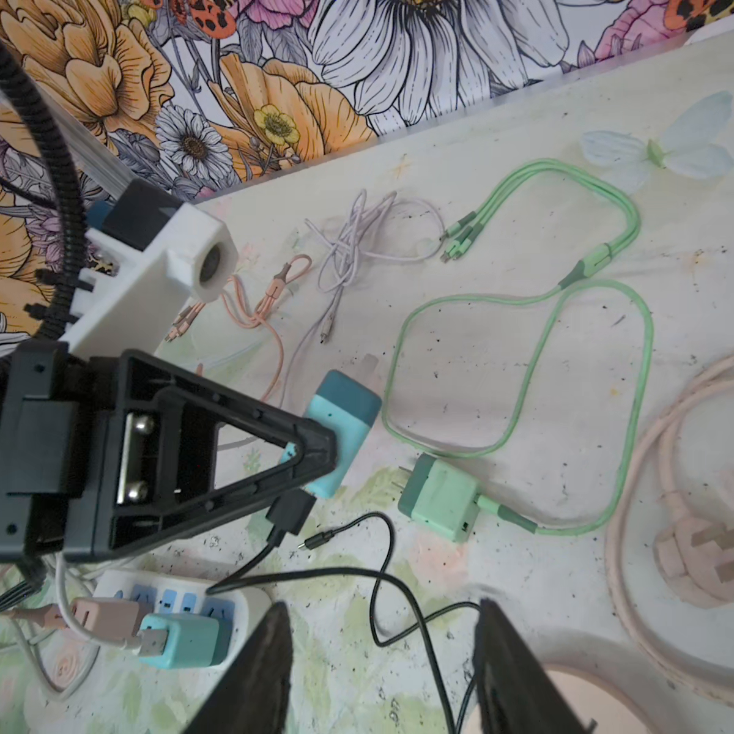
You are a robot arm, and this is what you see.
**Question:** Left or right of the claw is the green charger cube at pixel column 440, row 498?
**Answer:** Right.

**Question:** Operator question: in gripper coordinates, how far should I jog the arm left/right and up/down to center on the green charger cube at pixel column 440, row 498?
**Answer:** 40 millimetres right, 90 millimetres down.

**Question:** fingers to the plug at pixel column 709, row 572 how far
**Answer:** 177 millimetres.

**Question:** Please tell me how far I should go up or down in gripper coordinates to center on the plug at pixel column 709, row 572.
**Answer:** 65 millimetres down.

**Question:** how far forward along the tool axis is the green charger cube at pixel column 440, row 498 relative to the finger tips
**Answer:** 144 millimetres.

